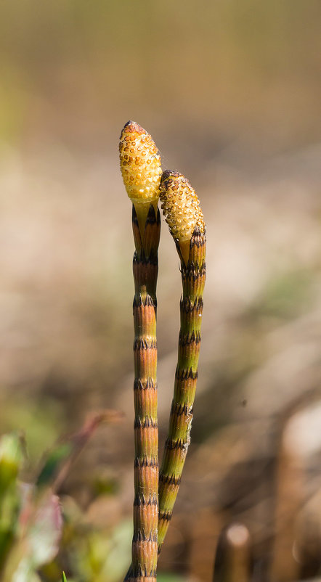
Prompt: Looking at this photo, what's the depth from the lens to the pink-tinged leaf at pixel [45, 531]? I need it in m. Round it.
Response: 0.30 meters.

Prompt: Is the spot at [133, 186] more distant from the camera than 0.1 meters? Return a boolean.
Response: True

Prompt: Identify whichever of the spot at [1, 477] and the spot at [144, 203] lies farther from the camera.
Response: The spot at [1, 477].

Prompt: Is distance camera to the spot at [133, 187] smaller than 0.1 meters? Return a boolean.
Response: False

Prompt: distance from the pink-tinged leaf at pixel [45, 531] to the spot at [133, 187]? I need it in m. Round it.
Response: 0.13 meters.

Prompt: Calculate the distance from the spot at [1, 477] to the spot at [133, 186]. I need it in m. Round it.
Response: 0.13 meters.

